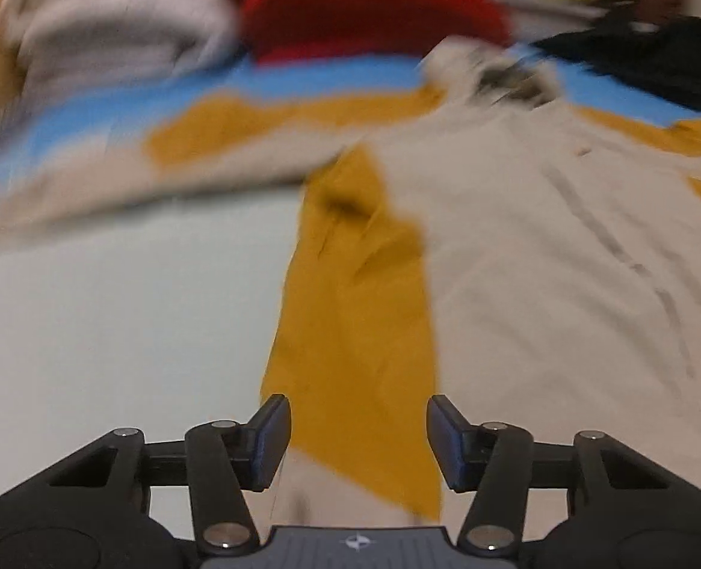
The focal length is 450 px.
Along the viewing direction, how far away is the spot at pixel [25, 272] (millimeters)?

392 millimeters

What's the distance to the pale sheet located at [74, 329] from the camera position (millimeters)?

334 millimeters

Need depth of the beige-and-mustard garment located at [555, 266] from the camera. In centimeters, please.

35.6 centimeters

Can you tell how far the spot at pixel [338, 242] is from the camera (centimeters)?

37.6 centimeters

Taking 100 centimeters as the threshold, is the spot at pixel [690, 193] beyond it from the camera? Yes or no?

no

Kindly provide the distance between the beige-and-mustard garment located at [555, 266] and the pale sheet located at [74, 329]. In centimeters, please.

41.7 centimeters

